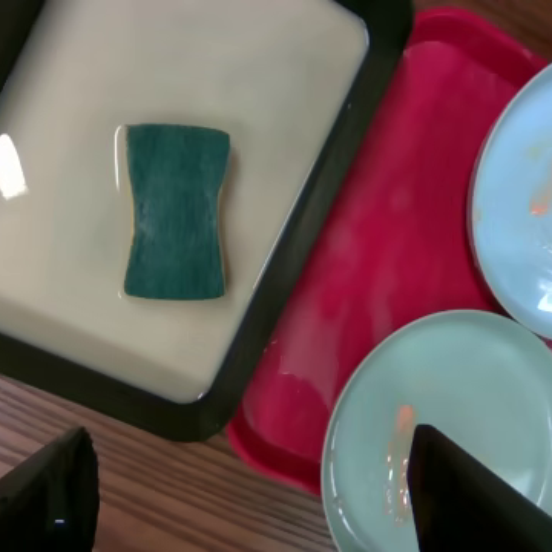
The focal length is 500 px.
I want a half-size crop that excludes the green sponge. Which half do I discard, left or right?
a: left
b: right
a
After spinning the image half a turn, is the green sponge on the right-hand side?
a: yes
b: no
a
